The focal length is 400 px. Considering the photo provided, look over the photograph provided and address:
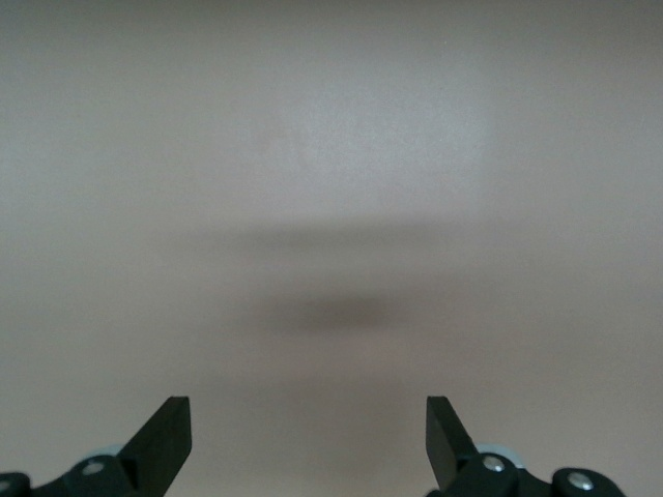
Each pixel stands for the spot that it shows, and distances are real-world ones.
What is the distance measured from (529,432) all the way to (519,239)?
239 mm

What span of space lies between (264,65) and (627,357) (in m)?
0.49

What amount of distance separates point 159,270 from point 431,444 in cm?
37.0

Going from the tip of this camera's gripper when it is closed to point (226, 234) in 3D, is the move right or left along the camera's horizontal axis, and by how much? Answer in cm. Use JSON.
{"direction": "left", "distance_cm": 10.4}

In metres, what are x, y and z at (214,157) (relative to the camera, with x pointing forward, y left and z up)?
(0.412, 0.123, 0.098)

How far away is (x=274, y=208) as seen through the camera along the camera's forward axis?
420 millimetres

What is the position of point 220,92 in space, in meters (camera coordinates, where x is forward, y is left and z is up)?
(0.404, 0.116, 0.162)

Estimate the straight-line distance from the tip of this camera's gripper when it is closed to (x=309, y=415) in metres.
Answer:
0.33

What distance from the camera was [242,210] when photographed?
0.42 metres

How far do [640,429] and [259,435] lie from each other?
0.43 meters

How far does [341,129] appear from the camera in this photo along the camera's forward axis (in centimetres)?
40.6

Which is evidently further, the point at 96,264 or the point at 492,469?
the point at 96,264

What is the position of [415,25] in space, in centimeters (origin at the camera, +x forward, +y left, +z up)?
(39.0, -8.0, 22.3)

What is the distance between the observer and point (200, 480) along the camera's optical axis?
480mm

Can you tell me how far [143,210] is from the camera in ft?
1.38

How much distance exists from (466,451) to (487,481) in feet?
0.05

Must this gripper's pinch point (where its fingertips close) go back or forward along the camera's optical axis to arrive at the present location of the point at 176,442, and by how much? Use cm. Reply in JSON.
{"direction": "back", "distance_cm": 2.6}

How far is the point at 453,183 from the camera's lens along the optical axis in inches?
16.09

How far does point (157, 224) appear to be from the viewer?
42.2 centimetres

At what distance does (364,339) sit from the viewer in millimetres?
445

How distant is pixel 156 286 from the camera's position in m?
0.44

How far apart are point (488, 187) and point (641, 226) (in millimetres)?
164

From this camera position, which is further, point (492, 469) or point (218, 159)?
point (218, 159)

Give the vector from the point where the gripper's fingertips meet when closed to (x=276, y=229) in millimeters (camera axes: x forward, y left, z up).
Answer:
(259, 51, 87)
